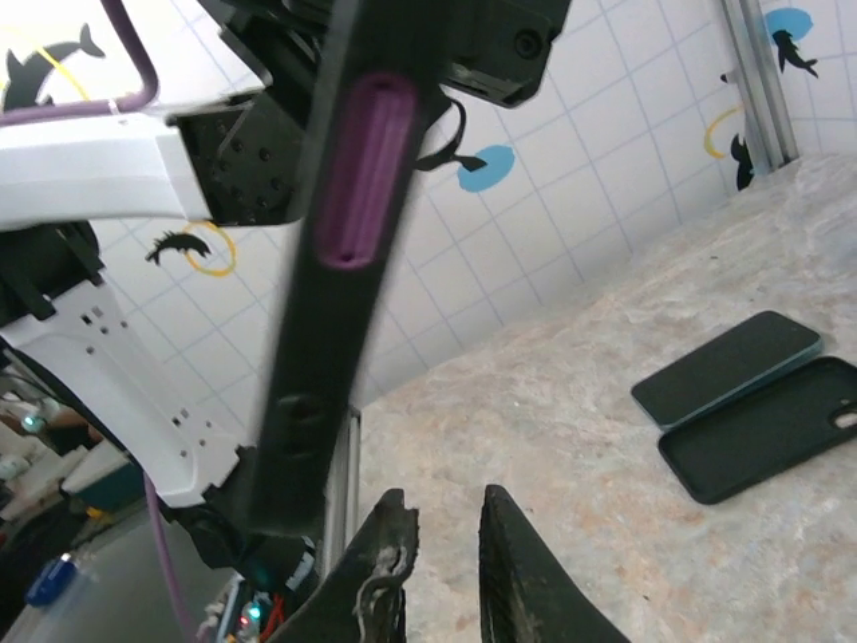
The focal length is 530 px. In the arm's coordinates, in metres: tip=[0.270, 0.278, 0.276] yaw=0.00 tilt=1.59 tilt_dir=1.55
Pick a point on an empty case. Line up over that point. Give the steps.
Empty case: pixel (770, 429)
Going straight down, the gripper lands: below the image
Gap right in the image ≈ 0.130 m
Gap up in the image ≈ 0.240 m
Image right, in the arm's axes = (cos(yaw), sin(yaw)) = (cos(0.00), sin(0.00)) = (1.000, 0.000)
Image up, in the arm's axes = (-sin(yaw), cos(yaw)) = (0.000, 1.000)
Move = gap right × image right + gap up × image up = 0.130 × (1.000, 0.000) + 0.240 × (0.000, 1.000) = (0.130, 0.240) m
Goal = tip + move = (0.270, 0.278) + (0.130, 0.240) = (0.400, 0.518) m
Length of the move = √(0.130² + 0.240²) = 0.273 m
Lined up before the move (within 0.02 m)? 0.273 ≥ 0.02, so no
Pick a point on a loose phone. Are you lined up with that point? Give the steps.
Loose phone: pixel (730, 369)
Going straight down, the gripper lands: below the image
Gap right in the image ≈ 0.138 m
Gap up in the image ≈ 0.311 m
Image right, in the arm's axes = (cos(yaw), sin(yaw)) = (cos(0.00), sin(0.00)) = (1.000, 0.000)
Image up, in the arm's axes = (-sin(yaw), cos(yaw)) = (0.000, 1.000)
Move = gap right × image right + gap up × image up = 0.138 × (1.000, 0.000) + 0.311 × (0.000, 1.000) = (0.138, 0.311) m
Goal = tip + move = (0.270, 0.278) + (0.138, 0.311) = (0.408, 0.589) m
Length of the move = √(0.138² + 0.311²) = 0.340 m
Lined up (within 0.02 m)? 0.340 ≥ 0.02, so no
